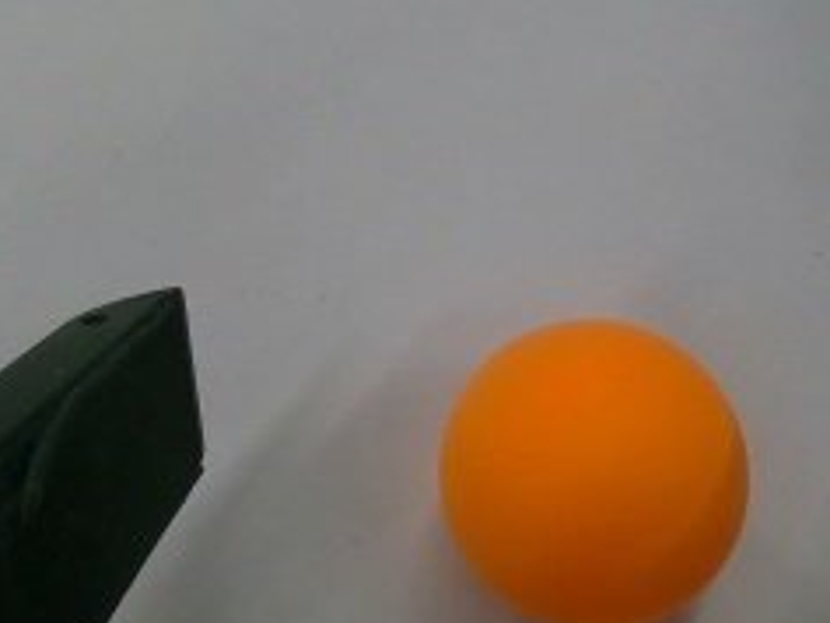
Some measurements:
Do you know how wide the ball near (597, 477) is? 3.7 cm
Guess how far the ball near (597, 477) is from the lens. 8.5 cm
